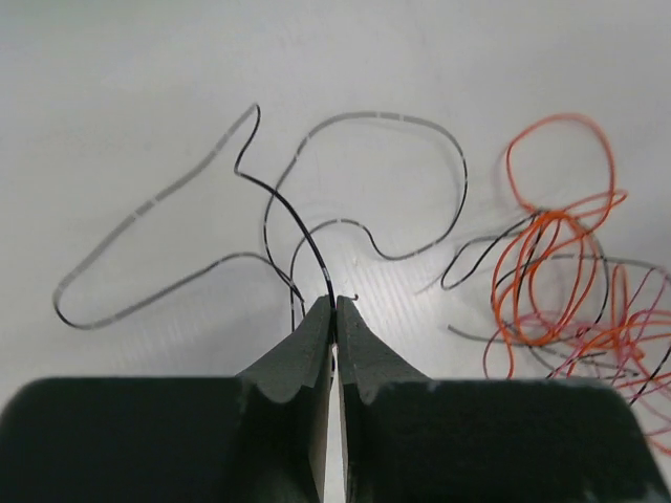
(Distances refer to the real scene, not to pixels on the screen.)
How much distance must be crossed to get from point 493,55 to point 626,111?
0.339ft

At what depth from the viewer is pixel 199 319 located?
0.233 meters

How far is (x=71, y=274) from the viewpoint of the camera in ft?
0.755

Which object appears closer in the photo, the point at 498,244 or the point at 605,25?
the point at 498,244

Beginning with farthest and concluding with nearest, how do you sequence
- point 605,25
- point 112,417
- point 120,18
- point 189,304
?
point 605,25
point 120,18
point 189,304
point 112,417

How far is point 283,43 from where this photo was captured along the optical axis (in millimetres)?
262

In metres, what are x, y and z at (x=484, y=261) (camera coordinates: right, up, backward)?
(0.101, 0.000, -0.252)

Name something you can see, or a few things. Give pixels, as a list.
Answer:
- thin black cable (275, 194)

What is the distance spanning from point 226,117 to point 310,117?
0.168 feet

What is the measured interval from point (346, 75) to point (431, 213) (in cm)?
10.4

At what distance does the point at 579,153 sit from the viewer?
0.885 ft

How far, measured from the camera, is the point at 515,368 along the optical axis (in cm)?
24.4

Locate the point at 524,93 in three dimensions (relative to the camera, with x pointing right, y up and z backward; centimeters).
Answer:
(13.8, 11.5, -27.3)

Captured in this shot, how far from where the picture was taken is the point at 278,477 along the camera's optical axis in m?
0.048

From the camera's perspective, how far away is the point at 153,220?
23.8 centimetres

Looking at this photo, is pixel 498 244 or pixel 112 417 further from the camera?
pixel 498 244

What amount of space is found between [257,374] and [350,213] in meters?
0.180

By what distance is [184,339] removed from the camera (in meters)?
0.231
